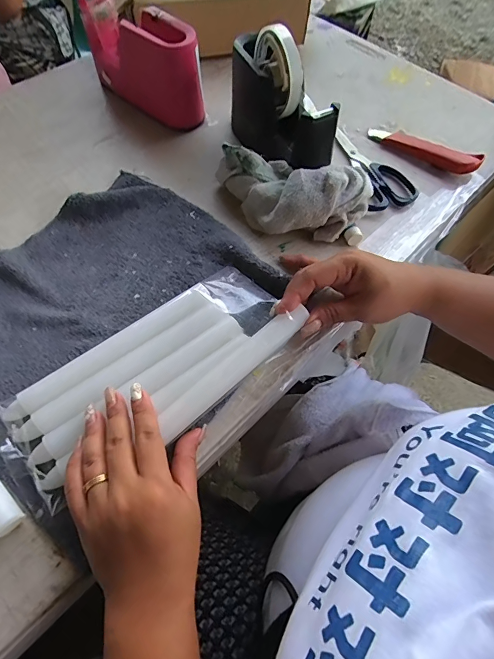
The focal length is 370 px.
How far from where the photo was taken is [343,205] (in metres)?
0.39

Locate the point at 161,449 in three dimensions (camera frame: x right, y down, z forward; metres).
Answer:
(-0.061, 0.086, 0.267)

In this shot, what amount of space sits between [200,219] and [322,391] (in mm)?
254

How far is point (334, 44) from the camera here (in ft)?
2.03

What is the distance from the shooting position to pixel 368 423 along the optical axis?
0.40m

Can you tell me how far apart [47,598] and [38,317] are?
9.10 inches

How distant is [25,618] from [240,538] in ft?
0.78

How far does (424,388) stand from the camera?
3.748ft

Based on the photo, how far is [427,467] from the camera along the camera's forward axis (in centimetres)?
23.2

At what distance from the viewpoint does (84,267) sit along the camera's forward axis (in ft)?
1.30

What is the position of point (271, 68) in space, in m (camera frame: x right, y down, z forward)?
(0.027, -0.285, 0.408)

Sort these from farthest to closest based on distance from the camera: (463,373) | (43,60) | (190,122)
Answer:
(43,60) → (463,373) → (190,122)

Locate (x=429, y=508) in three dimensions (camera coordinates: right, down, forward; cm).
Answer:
(10.3, 10.1, 21.0)

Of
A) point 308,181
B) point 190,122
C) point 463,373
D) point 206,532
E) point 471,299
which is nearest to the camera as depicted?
point 471,299

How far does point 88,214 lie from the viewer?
1.396ft

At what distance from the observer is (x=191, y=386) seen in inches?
11.92

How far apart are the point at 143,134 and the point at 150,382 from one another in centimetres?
38.1

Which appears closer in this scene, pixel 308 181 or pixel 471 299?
pixel 471 299

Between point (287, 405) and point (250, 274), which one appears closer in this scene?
point (250, 274)

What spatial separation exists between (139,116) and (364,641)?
60.9 cm

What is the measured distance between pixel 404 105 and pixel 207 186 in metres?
0.34

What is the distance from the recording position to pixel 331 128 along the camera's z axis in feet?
1.27

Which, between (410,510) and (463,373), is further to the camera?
(463,373)
